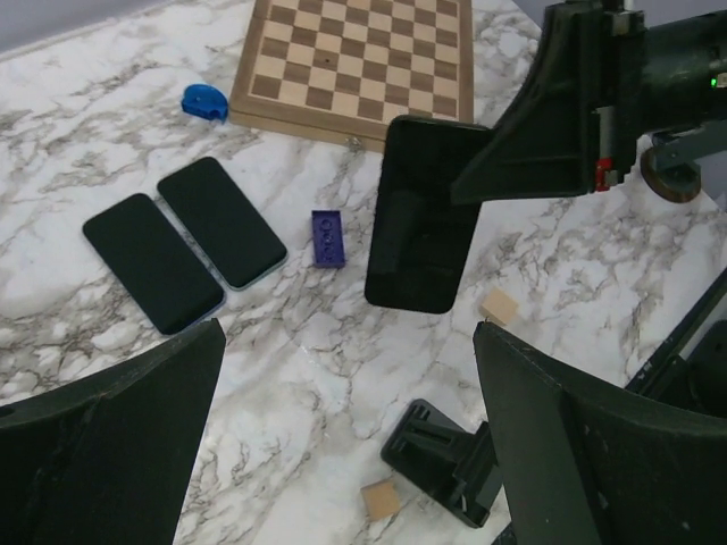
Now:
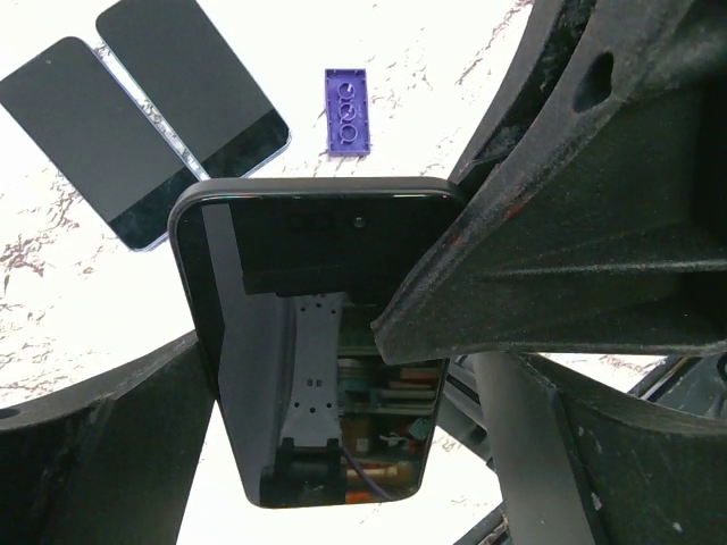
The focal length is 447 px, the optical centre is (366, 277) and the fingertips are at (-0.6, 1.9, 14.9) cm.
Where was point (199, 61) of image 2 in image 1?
[225, 207]
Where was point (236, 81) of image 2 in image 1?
[250, 218]
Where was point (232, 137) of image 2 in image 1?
[244, 255]
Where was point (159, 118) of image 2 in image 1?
[194, 244]
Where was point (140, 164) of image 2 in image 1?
[177, 273]
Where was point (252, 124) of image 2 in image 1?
[260, 246]
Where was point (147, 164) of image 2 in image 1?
[182, 273]
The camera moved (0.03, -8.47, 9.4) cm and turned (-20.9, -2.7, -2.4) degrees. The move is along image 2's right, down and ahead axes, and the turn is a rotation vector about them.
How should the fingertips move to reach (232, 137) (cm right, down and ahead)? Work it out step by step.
Match in image 1: (244, 255)
Lens distortion: small
Without the rotation = (244, 255) rotated by (20.9, 2.7, 2.4) degrees = (261, 77)
Disparity in y = 77 - 137 = -60 px
Pixels from centre = 77 - 277 = -200 px
Depth = (focal length * move down - pixels from centre * move ahead) / disparity = (447 * (-8.47) - (-200) * 9.4) / (-60) = (-3786.09 - (-1880)) / (-60) = -1906.09 / (-60) = 31.8 cm
Right of the camera = (x - centre x) * depth / focal length = (232 - 366) * 31.8 / 447 = -9.5 cm
Down from the camera = (y - centre y) * depth / focal length = (137 - 277) * 31.8 / 447 = -10.0 cm
From the fingertips = (right, down, depth) - fingertips = (-9.5, -10.0, 31.8) - (-0.6, 1.9, 14.9) = (-8.9, -11.9, 16.9) cm
Between the fingers? no
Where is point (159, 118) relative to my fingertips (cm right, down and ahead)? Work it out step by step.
Match in image 1: (194, 244)
Lens distortion: small
Without the rotation = (194, 244) rotated by (20.9, 2.7, 2.4) degrees = (207, 62)
Disparity in y = 62 - 118 = -56 px
Pixels from centre = 62 - 277 = -215 px
Depth = (focal length * move down - pixels from centre * move ahead) / disparity = (447 * (-8.47) - (-215) * 9.4) / (-56) = (-3786.09 - (-2021)) / (-56) = -1765.09 / (-56) = 31.5 cm
Right of the camera: about -14.8 cm
Down from the camera: about -11.4 cm
From the fingertips = (right, down, depth) - fingertips = (-14.8, -11.4, 31.5) - (-0.6, 1.9, 14.9) = (-14.2, -13.3, 16.6) cm
Between the fingers? no
